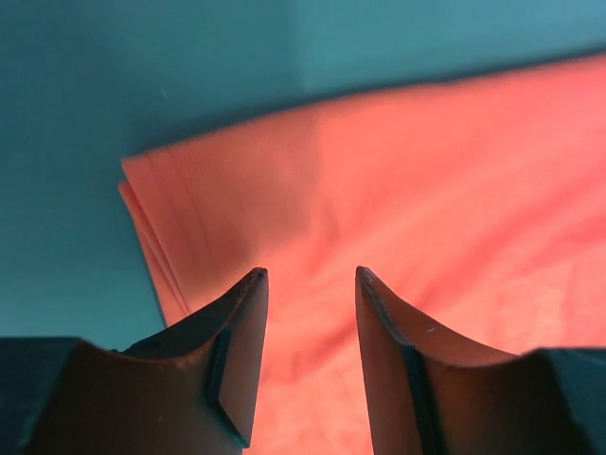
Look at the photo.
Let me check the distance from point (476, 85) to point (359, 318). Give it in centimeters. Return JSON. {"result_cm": 11.2}
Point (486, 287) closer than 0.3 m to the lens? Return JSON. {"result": true}
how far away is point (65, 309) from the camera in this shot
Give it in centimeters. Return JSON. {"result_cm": 14.4}
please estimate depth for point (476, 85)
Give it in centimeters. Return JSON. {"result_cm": 15.9}
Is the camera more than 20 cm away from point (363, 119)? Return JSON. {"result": false}
